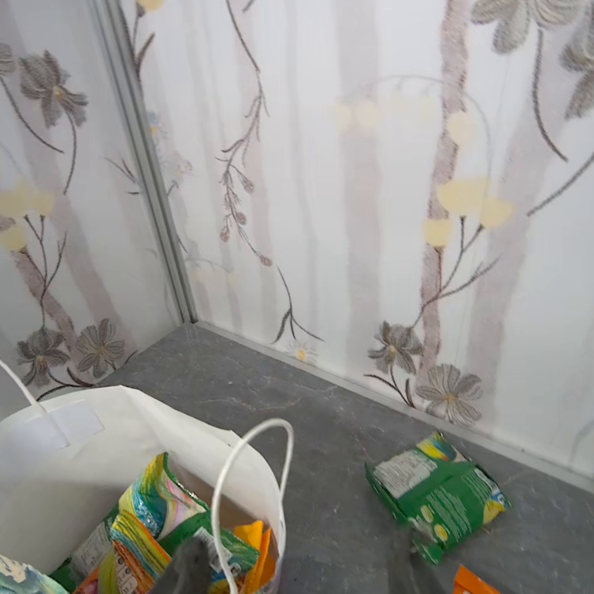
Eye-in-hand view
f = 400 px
Question: Please indicate whether the handle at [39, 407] is to the left or right of the robot's gripper in the image.
Answer: left

Question: If the gripper moves 370 millimetres straight forward, do its fingertips overshoot the position level with the handle?
Answer: Yes

